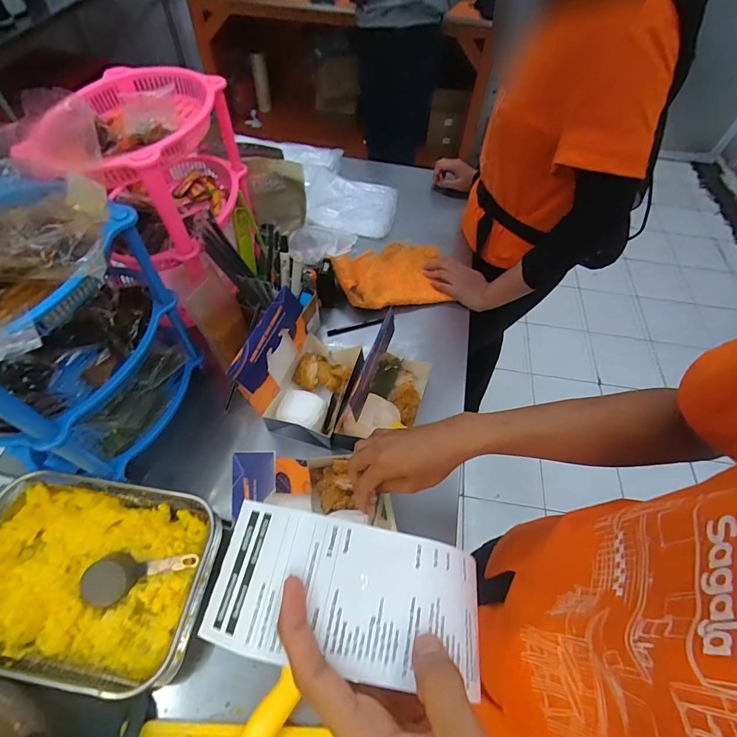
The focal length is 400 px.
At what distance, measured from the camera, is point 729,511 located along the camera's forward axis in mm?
230

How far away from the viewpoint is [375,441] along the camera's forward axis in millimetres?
467

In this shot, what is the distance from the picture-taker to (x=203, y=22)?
1.76 m

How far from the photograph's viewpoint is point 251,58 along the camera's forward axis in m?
1.95

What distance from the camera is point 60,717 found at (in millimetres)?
448

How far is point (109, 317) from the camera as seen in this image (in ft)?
1.73

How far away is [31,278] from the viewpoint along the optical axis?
403 millimetres

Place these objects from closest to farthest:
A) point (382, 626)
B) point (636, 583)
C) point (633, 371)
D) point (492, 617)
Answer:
1. point (382, 626)
2. point (636, 583)
3. point (492, 617)
4. point (633, 371)

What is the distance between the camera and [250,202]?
0.77 meters

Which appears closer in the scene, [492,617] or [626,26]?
[492,617]

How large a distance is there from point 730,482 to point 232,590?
32.2cm

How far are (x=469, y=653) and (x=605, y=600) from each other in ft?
0.39

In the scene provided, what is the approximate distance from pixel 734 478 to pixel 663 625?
4.14 inches

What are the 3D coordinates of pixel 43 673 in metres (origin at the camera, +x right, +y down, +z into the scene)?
(-0.351, 0.330, 0.427)

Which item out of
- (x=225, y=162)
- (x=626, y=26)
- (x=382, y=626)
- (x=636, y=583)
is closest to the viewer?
(x=382, y=626)

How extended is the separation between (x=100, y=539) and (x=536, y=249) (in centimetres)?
82.5

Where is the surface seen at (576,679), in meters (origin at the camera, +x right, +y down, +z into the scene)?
(0.150, 0.225, 0.285)

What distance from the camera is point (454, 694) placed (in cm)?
19.0

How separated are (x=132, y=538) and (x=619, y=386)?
6.421ft

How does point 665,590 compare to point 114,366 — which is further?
point 114,366

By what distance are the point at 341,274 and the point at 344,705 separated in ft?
2.19

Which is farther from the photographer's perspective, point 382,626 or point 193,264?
point 193,264

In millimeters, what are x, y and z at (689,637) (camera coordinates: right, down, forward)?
(171, 143, 210)
